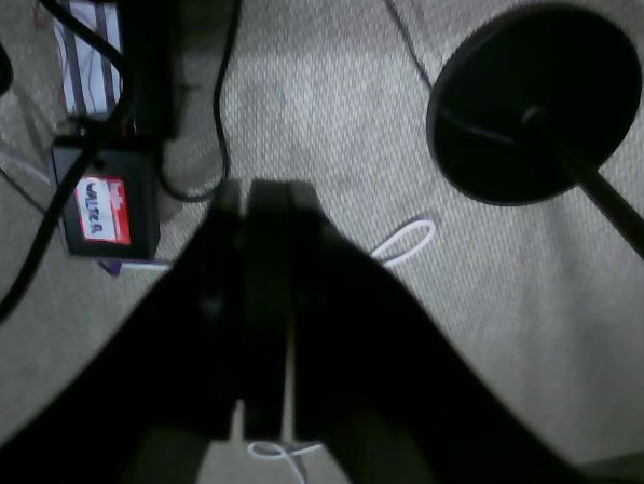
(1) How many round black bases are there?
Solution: There is one round black base.
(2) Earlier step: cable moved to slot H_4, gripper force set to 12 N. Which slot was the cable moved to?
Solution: The cable was moved to slot H_4.
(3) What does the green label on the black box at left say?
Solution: The label is red and white; it reads "WALTER".
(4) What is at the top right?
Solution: It is a round black disc-shaped base with a pole attached.
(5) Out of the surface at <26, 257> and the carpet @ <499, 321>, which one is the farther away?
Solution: The carpet @ <499, 321>, by depth.
